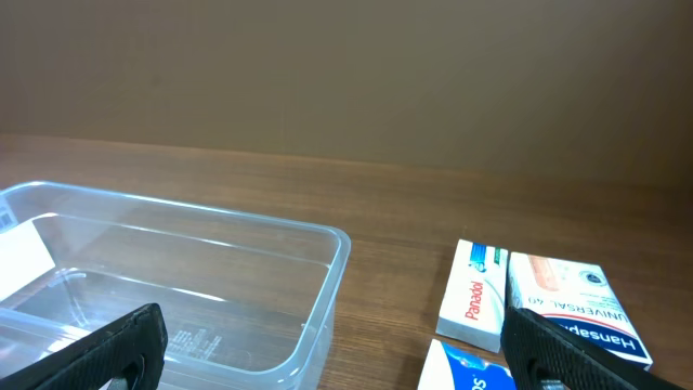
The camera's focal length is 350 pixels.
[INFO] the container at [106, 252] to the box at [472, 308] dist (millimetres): 343
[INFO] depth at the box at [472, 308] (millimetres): 295
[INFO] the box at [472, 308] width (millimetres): 49
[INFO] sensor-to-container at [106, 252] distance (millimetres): 337
